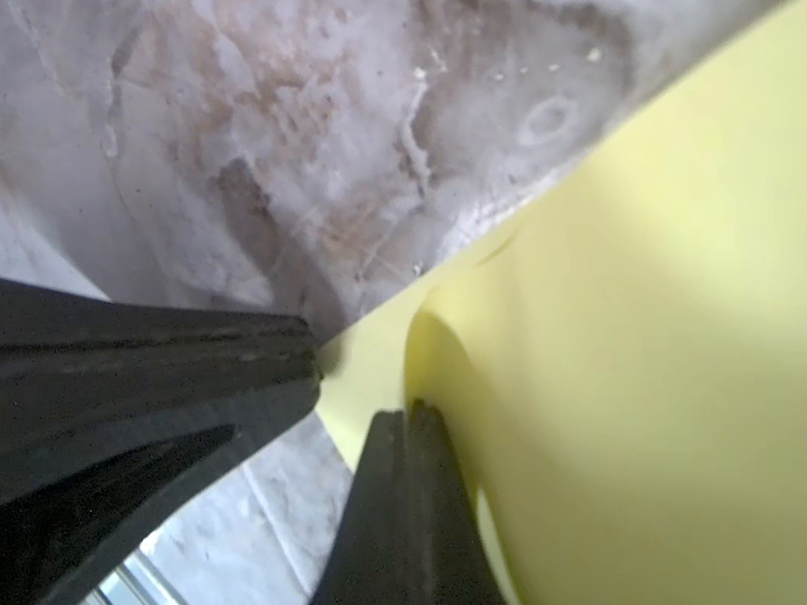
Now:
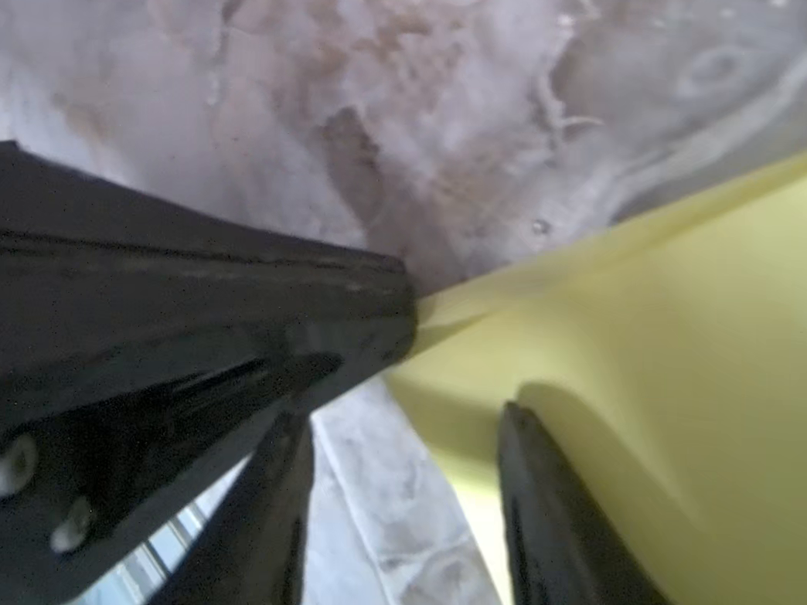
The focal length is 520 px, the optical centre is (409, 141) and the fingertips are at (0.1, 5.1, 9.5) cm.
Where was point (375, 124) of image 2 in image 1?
[264, 175]
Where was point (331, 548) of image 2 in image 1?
[266, 583]
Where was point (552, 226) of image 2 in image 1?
[428, 267]
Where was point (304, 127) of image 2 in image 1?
[200, 178]
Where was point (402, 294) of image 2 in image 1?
[299, 357]
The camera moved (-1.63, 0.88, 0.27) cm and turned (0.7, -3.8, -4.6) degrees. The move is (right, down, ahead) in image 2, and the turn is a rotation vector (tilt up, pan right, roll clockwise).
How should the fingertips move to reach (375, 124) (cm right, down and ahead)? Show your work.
Match in image 1: (264, 175)
Lens distortion: small
Without the rotation = (264, 175) rotated by (-0.7, 3.8, 4.6) degrees = (298, 171)
Shift in x = 298 - 375 = -77 px
Pixels from centre = 298 - 409 = -111 px
Depth = (focal length * move right - pixels from centre * move ahead) / shift = (520 * (-1.63) - (-111) * 0.27) / (-77) = (-847.6 - (-29.97)) / (-77) = -817.63 / (-77) = 10.6 cm
Right of the camera = (x - centre x) * depth / focal length = (375 - 409) * 10.6 / 520 = -0.7 cm
Down from the camera = (y - centre y) * depth / focal length = (124 - 141) * 10.6 / 520 = -0.3 cm
From the fingertips = (right, down, depth) - fingertips = (-0.7, -0.3, 10.6) - (0.1, 5.1, 9.5) = (-0.8, -5.4, 1.1) cm
Would the fingertips close on that exact spot? no
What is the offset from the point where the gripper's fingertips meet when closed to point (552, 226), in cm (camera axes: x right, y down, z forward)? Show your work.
Match in image 1: (428, 267)
Lens distortion: small
Without the rotation = (428, 267) rotated by (-0.7, 3.8, 4.6) degrees = (452, 277)
Shift in x = 452 - 552 = -100 px
Pixels from centre = 452 - 409 = 43 px
Depth = (focal length * move right - pixels from centre * move ahead) / shift = (520 * (-1.63) - 43 * 0.27) / (-100) = (-847.6 - 11.61) / (-100) = -859.21 / (-100) = 8.6 cm
Right of the camera = (x - centre x) * depth / focal length = (552 - 409) * 8.6 / 520 = 2.4 cm
Down from the camera = (y - centre y) * depth / focal length = (226 - 141) * 8.6 / 520 = 1.4 cm
From the fingertips = (right, down, depth) - fingertips = (2.4, 1.4, 8.6) - (0.1, 5.1, 9.5) = (2.3, -3.7, -0.9) cm
Would the fingertips close on that exact spot? no
